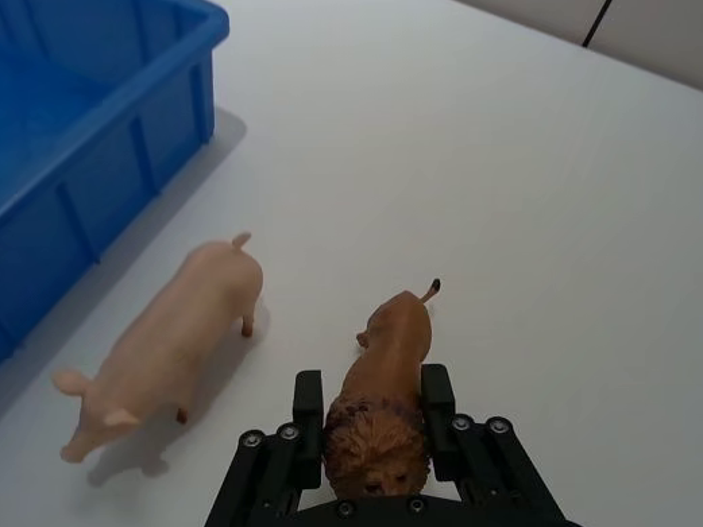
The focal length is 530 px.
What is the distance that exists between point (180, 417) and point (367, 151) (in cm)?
18.4

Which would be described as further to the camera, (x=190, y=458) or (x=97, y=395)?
(x=190, y=458)

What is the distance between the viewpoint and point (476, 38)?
408mm

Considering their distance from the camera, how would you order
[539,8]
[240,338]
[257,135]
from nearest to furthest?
[240,338] < [257,135] < [539,8]

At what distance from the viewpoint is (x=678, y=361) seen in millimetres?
259

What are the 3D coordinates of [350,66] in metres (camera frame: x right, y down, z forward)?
(-0.001, -0.137, 0.365)

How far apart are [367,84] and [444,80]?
0.189 feet

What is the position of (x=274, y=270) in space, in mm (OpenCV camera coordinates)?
(-37, 3, 259)

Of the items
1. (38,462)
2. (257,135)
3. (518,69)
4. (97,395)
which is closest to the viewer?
(97,395)

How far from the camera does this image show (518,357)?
24.9 centimetres

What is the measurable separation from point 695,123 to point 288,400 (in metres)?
0.362

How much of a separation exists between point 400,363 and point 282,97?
224 mm

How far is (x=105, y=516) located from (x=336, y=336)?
0.112 m

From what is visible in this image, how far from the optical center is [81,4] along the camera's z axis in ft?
0.905

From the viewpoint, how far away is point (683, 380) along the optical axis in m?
0.253

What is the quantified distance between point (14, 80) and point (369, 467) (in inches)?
11.79

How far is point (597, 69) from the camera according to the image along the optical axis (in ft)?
1.337

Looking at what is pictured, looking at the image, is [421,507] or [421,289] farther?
[421,289]

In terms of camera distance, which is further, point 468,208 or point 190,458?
point 468,208

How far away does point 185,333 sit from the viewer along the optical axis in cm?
18.4

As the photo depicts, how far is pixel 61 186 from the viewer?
0.648ft

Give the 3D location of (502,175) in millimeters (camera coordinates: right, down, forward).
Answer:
(92, -54, 322)

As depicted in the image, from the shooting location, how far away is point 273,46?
1.203ft
